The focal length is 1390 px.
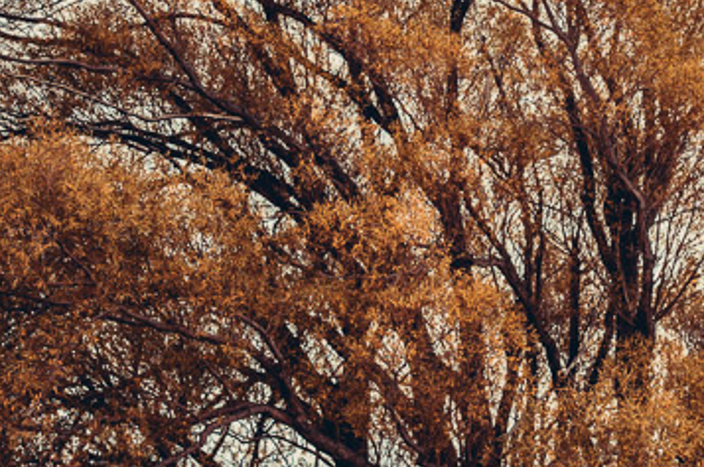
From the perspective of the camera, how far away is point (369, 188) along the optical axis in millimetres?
13528

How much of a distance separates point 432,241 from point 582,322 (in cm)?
339

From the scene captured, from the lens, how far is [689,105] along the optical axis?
1422cm

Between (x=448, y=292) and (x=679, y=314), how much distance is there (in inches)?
176

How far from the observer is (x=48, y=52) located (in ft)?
52.5

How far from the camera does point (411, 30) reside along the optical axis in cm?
1431

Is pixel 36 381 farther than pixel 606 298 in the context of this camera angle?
No

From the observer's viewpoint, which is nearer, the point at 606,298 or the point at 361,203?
the point at 361,203

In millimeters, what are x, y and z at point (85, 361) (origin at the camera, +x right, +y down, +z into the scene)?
(-2316, 1126, 12454)

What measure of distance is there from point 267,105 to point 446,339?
11.5 ft

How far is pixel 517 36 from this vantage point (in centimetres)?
1512

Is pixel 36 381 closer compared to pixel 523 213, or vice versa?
pixel 36 381

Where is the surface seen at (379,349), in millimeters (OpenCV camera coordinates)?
(264, 1103, 13205)

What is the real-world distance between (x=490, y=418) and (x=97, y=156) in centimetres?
459

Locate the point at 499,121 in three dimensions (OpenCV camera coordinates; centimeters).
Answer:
(155, -118, 1457)

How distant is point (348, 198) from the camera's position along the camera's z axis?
48.0 feet

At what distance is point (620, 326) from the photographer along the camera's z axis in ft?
50.3

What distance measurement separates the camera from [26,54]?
52.7ft

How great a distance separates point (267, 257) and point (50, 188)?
91.2 inches

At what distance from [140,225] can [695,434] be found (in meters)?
5.53

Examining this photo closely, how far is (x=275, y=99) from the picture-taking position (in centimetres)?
1526
